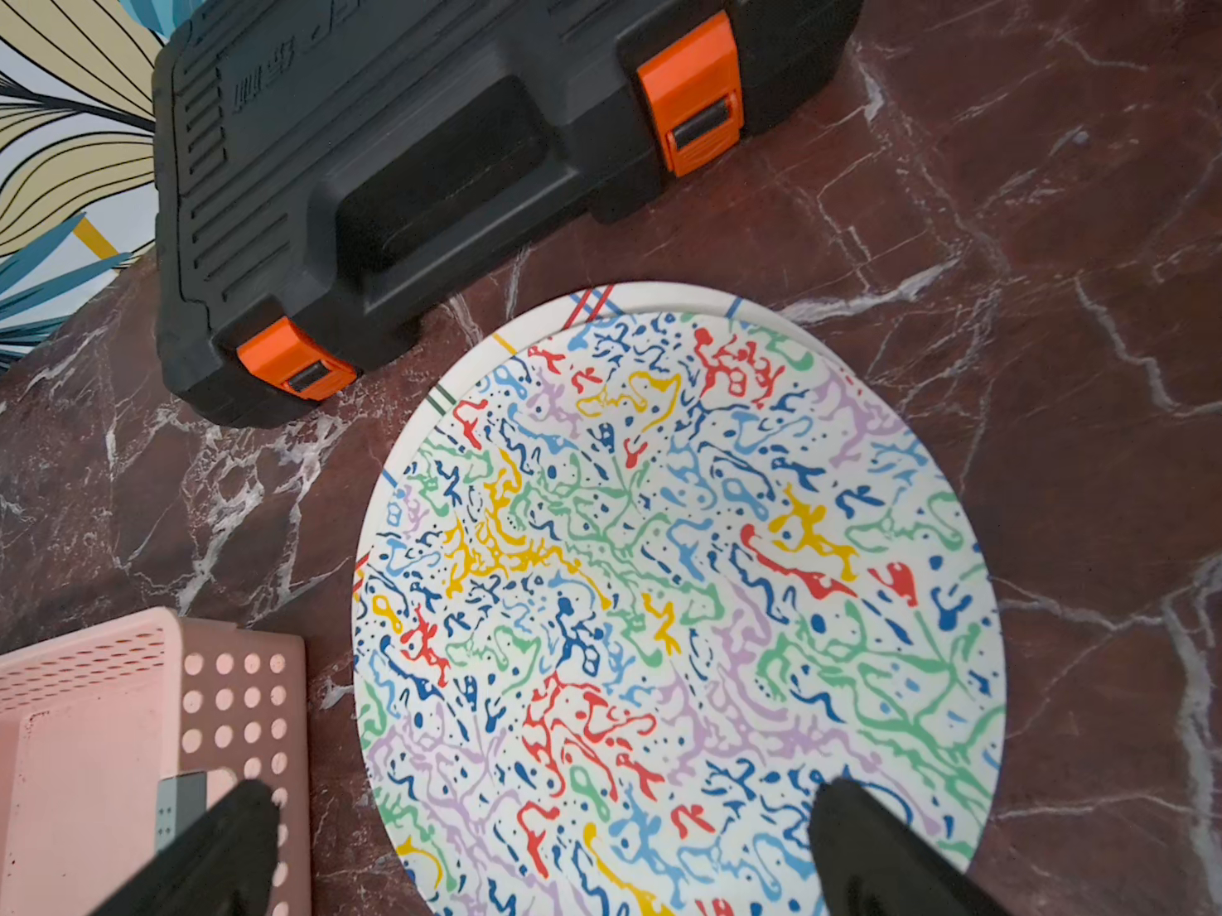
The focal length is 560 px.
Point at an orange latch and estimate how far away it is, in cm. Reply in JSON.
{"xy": [690, 77], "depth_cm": 22.1}
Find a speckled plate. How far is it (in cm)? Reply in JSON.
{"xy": [673, 615], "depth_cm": 22.3}
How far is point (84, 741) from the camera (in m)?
0.37
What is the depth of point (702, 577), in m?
0.22
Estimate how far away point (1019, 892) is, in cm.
17.2
